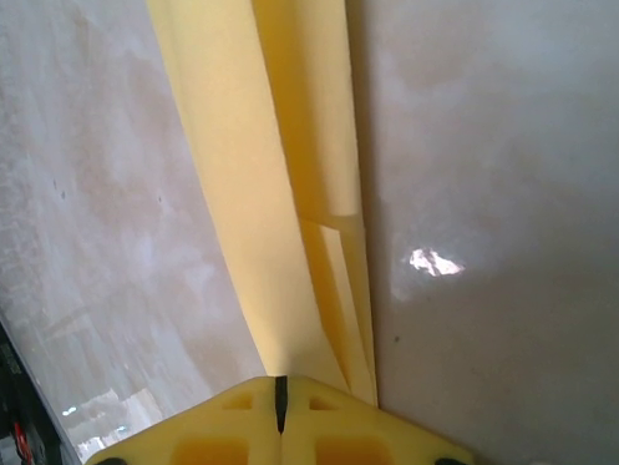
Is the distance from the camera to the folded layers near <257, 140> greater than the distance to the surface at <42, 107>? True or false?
False.
